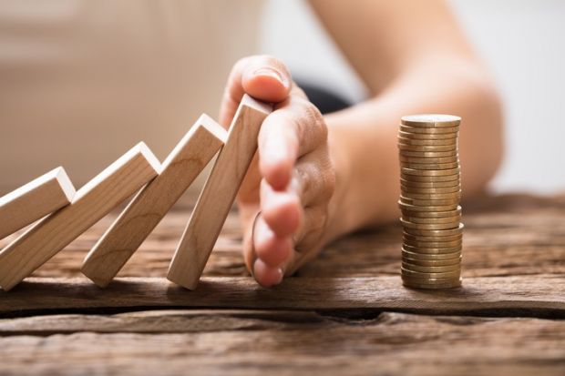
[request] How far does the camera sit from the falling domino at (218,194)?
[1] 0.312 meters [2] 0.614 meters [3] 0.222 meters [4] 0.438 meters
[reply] [4]
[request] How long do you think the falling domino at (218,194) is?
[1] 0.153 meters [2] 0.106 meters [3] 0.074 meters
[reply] [3]
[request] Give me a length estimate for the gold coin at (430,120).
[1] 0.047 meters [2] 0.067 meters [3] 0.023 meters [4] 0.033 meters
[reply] [3]
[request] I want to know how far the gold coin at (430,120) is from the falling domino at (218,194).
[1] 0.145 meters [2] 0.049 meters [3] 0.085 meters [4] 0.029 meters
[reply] [3]
